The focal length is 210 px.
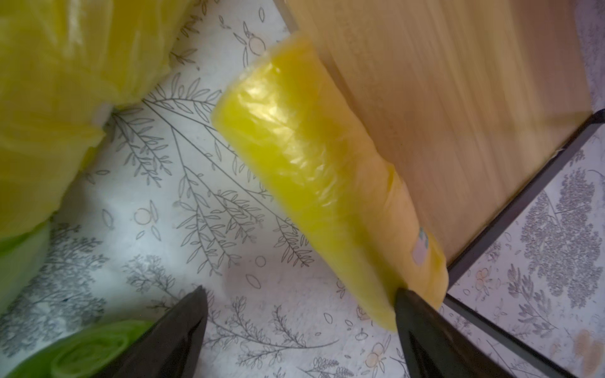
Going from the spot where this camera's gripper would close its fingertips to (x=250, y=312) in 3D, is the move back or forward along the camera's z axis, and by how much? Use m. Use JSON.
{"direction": "forward", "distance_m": 0.027}

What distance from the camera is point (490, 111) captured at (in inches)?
5.71

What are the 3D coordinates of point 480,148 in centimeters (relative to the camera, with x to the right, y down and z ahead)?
(12.6, -2.4, 14.6)

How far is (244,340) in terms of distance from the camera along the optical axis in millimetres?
123

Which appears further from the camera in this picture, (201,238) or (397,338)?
(397,338)

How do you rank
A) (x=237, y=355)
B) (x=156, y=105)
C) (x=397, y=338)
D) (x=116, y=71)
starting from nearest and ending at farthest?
(x=116, y=71) → (x=156, y=105) → (x=237, y=355) → (x=397, y=338)

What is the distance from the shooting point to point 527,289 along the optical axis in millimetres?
196

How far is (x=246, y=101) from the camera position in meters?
0.075

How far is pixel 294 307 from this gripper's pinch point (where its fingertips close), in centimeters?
4.0

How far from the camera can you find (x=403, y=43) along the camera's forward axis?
0.121 meters

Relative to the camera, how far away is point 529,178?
16.4cm

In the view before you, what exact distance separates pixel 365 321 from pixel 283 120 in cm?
14.1

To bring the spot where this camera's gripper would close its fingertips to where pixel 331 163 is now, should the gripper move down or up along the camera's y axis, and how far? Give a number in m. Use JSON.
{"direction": "up", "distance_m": 0.058}

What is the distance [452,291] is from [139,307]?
0.697 feet

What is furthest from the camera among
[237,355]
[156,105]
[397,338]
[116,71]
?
[397,338]

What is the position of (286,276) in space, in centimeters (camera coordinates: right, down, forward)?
(-0.7, 5.1, 12.7)

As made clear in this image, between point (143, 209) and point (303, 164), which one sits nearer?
point (303, 164)

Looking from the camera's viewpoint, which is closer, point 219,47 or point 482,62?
point 219,47

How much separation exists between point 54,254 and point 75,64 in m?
0.083

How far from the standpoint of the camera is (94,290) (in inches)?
3.92

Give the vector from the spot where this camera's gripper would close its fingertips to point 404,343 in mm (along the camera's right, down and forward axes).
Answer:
(43, 10, -8)

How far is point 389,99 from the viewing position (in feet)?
0.404

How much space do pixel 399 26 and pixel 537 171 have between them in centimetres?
15.8

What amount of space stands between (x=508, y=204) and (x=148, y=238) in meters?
0.241

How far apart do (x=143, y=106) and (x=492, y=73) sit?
20.9cm

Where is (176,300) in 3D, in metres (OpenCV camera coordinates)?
(-0.064, 0.056, 0.110)

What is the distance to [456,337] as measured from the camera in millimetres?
66
